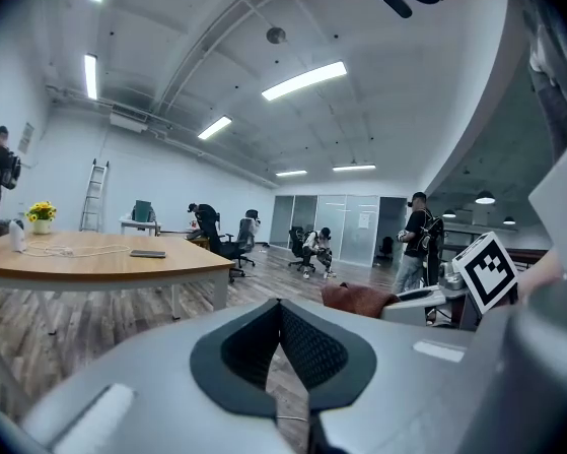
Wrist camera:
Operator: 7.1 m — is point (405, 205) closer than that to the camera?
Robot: yes
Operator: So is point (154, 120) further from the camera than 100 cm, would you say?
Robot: yes
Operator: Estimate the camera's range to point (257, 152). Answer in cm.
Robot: I'd estimate 544.5 cm.
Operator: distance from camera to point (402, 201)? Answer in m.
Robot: 4.367 m, roughly.
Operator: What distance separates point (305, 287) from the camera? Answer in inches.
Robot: Roughly 95.1 in.
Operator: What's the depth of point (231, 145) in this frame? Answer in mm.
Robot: Roughly 4540 mm from the viewpoint.
